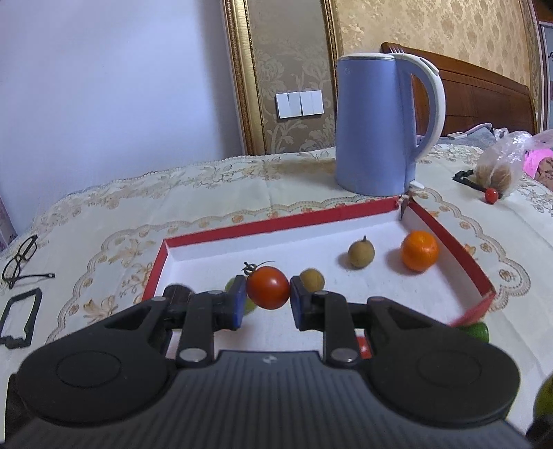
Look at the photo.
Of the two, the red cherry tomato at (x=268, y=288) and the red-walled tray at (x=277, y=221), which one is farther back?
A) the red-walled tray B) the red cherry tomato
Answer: A) the red-walled tray
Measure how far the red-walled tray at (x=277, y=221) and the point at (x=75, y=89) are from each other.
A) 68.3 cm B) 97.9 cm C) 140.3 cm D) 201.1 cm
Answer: B) 97.9 cm
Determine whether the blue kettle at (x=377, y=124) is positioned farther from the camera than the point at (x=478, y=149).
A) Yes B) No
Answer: B) No
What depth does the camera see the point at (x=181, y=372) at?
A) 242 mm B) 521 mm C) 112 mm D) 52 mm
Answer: D) 52 mm
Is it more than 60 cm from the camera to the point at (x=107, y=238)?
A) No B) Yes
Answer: A) No
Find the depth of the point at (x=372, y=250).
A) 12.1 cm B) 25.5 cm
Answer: B) 25.5 cm
